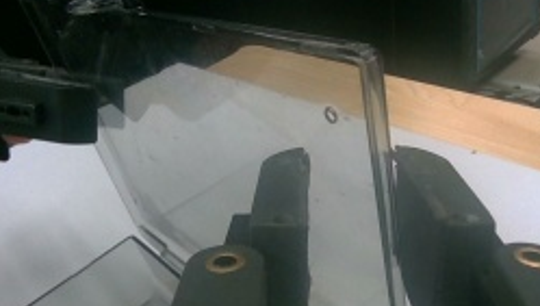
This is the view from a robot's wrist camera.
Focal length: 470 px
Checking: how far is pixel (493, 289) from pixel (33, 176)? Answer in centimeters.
45.0 centimeters.
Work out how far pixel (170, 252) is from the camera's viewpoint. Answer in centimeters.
24.0 centimeters.
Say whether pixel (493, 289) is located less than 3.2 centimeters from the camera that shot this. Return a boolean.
False
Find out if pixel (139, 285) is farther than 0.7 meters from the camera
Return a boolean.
False
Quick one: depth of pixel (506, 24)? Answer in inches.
64.4 inches.
